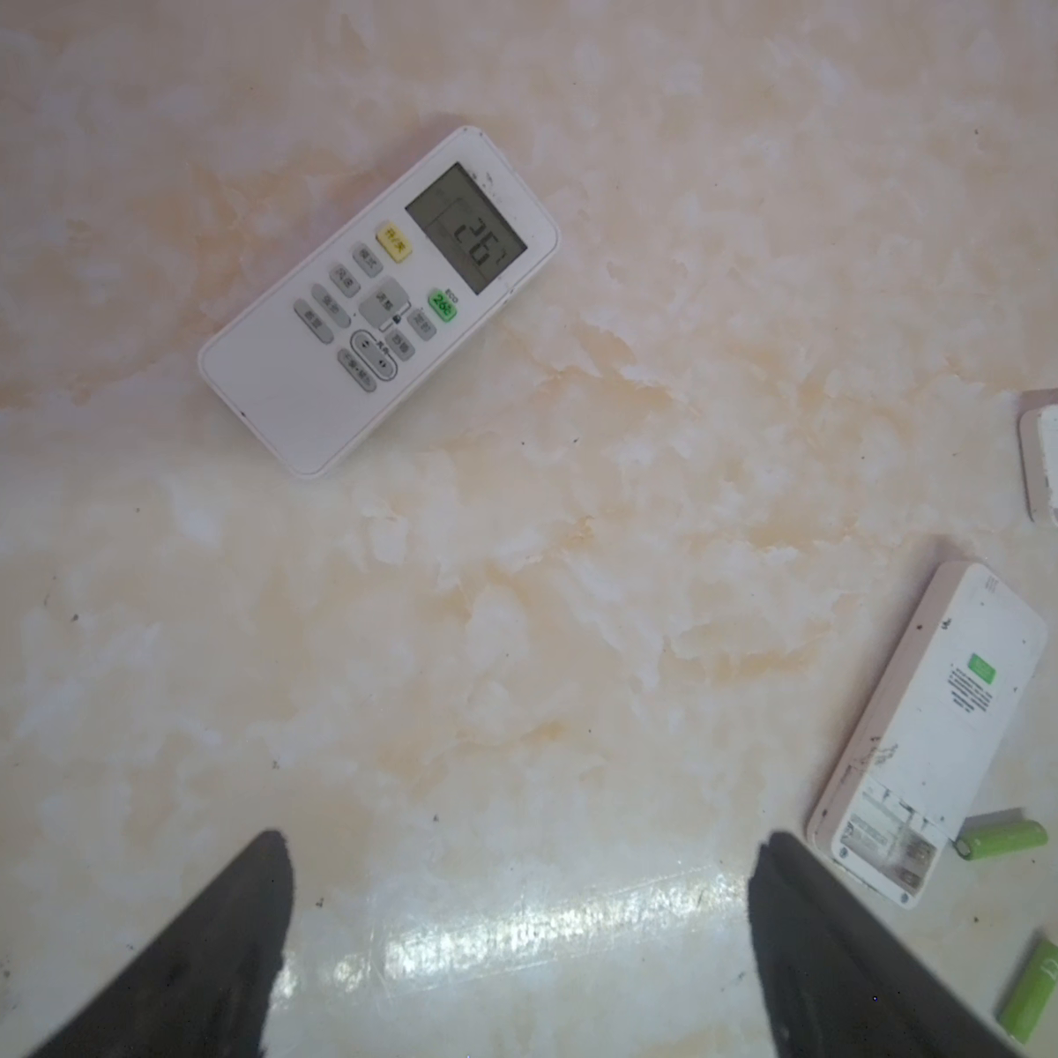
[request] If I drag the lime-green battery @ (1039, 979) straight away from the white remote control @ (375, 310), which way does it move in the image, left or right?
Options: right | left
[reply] right
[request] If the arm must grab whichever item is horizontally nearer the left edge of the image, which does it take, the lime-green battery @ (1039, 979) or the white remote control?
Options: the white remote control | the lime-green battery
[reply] the white remote control
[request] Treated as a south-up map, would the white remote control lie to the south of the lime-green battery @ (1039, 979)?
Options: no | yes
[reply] yes
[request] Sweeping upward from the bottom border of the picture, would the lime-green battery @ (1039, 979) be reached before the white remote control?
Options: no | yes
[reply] yes
